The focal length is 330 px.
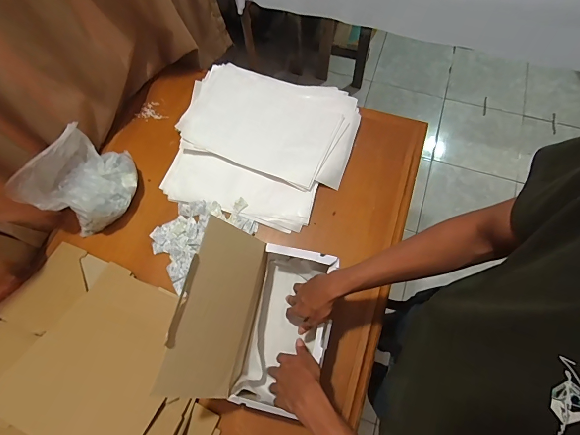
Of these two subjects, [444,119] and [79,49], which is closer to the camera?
[79,49]

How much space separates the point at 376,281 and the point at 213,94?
662 mm

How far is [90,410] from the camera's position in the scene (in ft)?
1.934

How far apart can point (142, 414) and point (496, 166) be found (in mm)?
1785

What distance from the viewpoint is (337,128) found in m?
0.805

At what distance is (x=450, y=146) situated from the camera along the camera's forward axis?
5.522ft

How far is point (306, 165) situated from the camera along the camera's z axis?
0.786m

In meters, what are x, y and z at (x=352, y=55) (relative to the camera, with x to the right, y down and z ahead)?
(0.327, -0.845, 1.719)

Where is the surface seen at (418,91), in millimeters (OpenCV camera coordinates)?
(718, -706, 1850)

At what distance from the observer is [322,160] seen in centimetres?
78.8

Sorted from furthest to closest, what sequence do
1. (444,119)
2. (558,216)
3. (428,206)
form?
(444,119), (428,206), (558,216)

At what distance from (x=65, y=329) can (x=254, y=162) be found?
530mm

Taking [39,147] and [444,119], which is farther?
[444,119]

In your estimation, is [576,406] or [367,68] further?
[367,68]

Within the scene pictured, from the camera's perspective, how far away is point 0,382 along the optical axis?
0.588 m

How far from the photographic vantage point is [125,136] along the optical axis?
879 millimetres

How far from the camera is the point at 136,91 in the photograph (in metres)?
0.940

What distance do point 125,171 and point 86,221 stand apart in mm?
139

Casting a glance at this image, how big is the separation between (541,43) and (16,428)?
145.7 centimetres

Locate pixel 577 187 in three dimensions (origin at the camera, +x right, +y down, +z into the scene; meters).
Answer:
(0.246, -0.026, 0.284)

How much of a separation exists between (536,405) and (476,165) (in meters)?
1.658

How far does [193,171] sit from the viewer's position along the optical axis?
81.2 centimetres

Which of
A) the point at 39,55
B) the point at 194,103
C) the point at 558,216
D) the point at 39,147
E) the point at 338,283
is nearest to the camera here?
the point at 558,216
